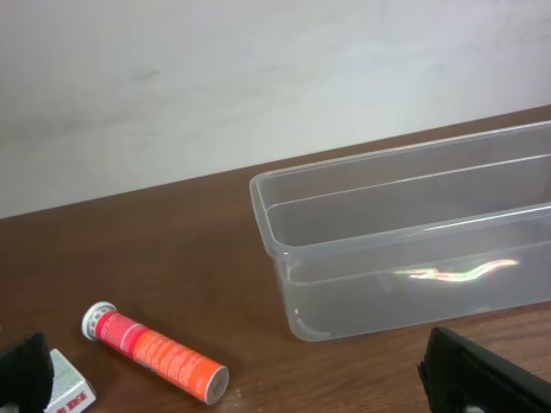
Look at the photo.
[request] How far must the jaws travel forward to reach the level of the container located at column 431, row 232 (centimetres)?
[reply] Around 14.6 centimetres
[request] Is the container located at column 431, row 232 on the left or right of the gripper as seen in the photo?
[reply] Right
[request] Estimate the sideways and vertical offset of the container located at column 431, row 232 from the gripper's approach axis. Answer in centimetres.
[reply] 12.2 centimetres to the right / 4.7 centimetres down
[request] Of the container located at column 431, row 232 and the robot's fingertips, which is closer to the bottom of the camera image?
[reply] The robot's fingertips
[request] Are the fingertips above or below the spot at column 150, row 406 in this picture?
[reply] Above
